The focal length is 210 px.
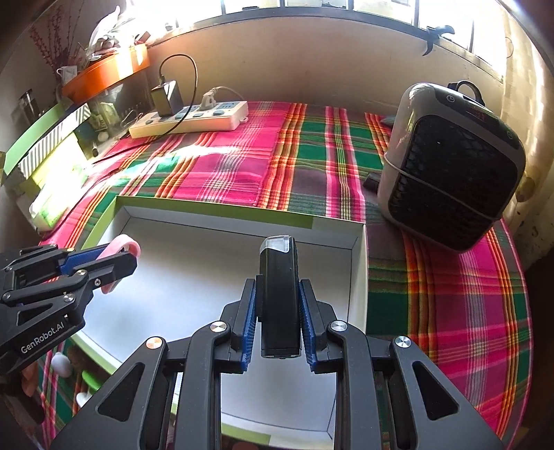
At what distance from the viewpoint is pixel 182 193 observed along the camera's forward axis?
8.73 inches

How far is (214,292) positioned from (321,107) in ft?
1.23

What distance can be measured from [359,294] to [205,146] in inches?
10.91

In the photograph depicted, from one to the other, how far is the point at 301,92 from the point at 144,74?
433 millimetres

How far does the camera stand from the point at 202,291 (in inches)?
6.08

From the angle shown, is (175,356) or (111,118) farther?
(111,118)

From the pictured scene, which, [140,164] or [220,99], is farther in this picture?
[220,99]

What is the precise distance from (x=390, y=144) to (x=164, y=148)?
32.4 centimetres

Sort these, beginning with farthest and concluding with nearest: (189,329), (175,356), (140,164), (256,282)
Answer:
(140,164) > (189,329) > (256,282) > (175,356)

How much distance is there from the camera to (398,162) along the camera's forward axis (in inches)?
5.31

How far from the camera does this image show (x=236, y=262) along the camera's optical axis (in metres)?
0.17

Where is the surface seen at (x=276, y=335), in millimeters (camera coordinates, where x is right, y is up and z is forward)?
(1, -50, 94)

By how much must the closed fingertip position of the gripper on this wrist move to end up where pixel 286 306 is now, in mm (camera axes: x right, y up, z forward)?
(4, 0, -28)

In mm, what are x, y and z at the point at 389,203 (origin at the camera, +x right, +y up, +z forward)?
(97, 25, 161)

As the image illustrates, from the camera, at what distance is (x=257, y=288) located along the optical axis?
10.9cm

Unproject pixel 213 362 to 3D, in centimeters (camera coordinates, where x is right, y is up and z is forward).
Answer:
(-2.1, -4.5, 6.1)

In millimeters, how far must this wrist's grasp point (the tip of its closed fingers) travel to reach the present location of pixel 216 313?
52

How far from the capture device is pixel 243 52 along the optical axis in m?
0.35

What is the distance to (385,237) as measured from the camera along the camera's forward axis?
0.574ft

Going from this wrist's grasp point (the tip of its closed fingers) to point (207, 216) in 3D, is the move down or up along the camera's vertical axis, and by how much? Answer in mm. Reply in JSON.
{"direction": "up", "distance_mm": 49}

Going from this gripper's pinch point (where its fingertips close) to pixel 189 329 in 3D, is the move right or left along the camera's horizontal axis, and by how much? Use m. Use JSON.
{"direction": "left", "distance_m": 0.064}

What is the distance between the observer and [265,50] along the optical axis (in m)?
0.34

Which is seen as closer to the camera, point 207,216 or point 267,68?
point 207,216

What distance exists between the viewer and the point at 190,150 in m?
0.28

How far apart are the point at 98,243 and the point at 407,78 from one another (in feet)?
1.90

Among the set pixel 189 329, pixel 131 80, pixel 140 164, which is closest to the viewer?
pixel 189 329

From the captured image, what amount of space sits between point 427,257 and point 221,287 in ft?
0.60
